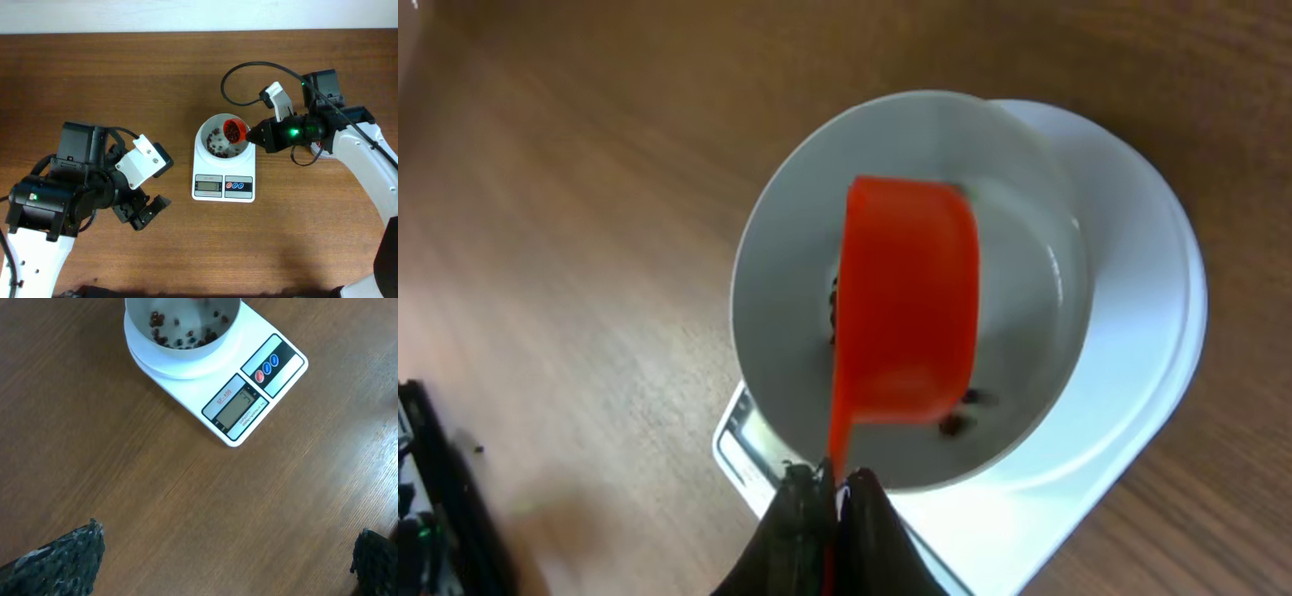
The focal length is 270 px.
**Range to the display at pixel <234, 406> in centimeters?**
33.0 cm

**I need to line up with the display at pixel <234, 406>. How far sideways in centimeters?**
0.2 cm right

